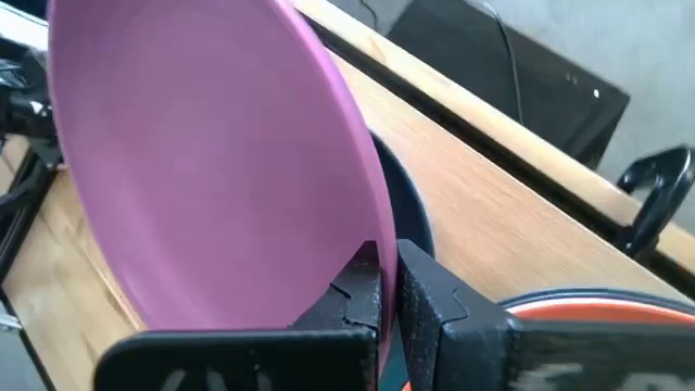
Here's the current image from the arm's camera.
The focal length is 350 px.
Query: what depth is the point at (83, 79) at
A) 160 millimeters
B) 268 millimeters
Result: A)
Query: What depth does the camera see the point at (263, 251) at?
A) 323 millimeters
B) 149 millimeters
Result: B)
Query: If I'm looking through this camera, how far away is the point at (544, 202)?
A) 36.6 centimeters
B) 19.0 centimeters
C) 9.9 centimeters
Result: B)
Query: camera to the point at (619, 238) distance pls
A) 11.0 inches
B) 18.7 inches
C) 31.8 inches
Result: A)
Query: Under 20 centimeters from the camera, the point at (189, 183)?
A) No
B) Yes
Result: B)
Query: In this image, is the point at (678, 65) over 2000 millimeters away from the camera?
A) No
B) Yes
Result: A)
